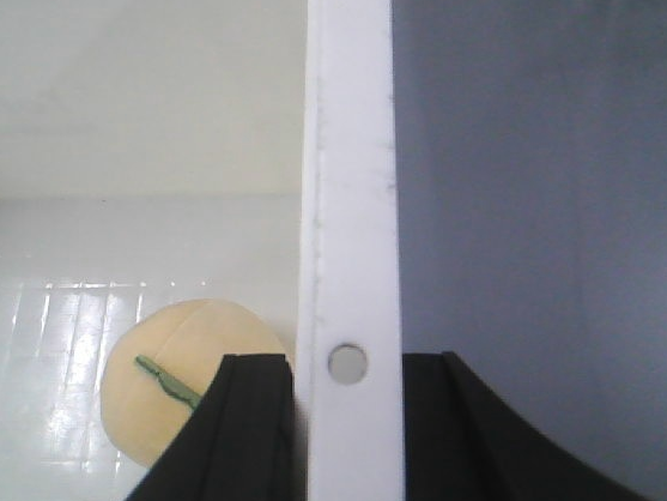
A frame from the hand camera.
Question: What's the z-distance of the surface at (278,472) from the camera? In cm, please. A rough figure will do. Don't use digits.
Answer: eight centimetres

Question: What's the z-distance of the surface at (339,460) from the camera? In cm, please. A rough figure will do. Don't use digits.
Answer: eight centimetres

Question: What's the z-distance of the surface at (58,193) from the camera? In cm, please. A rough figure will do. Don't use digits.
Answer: thirty-eight centimetres

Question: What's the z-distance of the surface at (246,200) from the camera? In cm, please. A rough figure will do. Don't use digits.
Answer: thirty-five centimetres

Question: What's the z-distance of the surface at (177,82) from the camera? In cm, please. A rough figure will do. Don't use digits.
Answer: twenty-five centimetres

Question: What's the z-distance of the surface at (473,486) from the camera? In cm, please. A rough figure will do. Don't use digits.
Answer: eight centimetres

